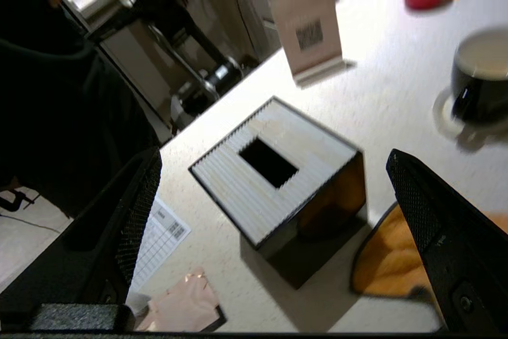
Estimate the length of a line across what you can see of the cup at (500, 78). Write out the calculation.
Real size ~ 11.1 cm
Edges: (499, 27), (502, 119)
Size in pixels = sqrt((502 - 499)**2 + (119 - 27)**2) = 92 px
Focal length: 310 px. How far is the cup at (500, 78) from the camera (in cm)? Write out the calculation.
Depth = focal length * real size / size in pixels = 310 * 11.1 / 92 = 37.4 cm
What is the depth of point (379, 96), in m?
0.494
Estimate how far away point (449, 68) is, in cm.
47.6
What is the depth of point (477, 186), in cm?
37.0
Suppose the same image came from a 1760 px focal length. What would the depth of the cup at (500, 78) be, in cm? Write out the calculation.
Depth = focal length * real size / size in pixels = 1760 * 11.1 / 92 = 212.3 cm
